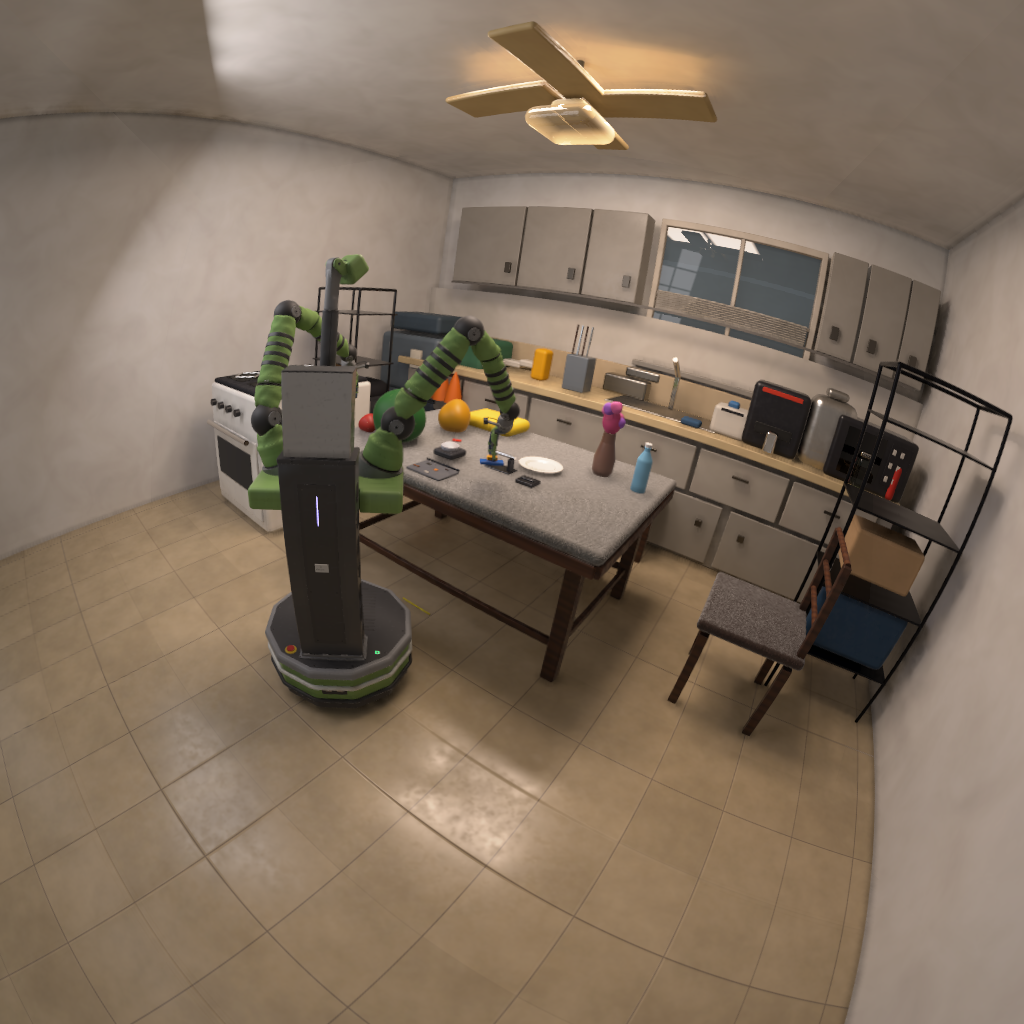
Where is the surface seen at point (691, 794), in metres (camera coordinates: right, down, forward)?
(0.704, 1.108, 1.475)

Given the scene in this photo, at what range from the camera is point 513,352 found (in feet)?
13.41

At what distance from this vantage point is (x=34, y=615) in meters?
1.52

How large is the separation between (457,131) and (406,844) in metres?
4.29

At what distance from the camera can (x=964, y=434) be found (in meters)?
1.68

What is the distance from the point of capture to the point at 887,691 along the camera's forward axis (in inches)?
69.70

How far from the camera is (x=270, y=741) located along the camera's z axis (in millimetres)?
1443

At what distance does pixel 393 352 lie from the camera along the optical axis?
409.8 centimetres

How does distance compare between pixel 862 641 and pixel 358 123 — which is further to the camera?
pixel 358 123

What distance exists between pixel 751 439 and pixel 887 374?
49.48 inches

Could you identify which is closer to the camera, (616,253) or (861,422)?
(861,422)

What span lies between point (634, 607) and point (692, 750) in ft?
3.38

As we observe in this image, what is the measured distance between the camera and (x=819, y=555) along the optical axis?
2.04m

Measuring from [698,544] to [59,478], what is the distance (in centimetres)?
459.0

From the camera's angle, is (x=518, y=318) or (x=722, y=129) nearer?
(x=722, y=129)

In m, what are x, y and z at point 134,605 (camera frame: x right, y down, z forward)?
(-2.042, 0.506, 1.865)

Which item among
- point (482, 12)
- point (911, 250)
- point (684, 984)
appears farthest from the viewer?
point (911, 250)

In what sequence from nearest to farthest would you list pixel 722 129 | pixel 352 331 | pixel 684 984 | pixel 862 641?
pixel 684 984, pixel 862 641, pixel 722 129, pixel 352 331

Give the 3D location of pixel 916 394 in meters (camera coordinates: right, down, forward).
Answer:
(3.158, -0.917, 2.527)

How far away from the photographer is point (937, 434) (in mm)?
2089

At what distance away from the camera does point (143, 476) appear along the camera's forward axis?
8.873 feet

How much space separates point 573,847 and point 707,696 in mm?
1061

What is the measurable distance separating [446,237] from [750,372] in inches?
136.30
